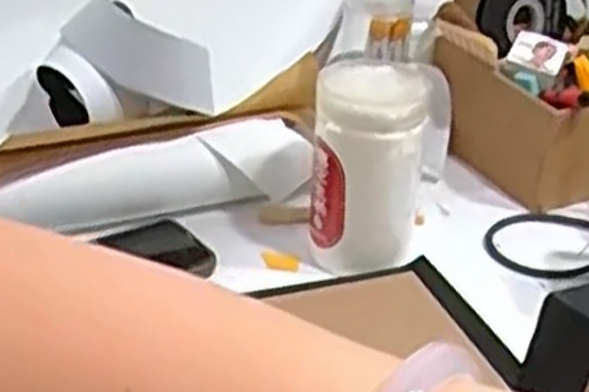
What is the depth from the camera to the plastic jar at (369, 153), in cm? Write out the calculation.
Edge pixels: (370, 60), (359, 274)
True size across the line of sight ≈ 16.2 cm
Apparent size = √((370 − 359)² + (274 − 60)²) = 214 px
Focal length ≈ 1000 px
Depth = focal length × true size / apparent size = 1000 × 16.2 / 214 = 75.7 cm
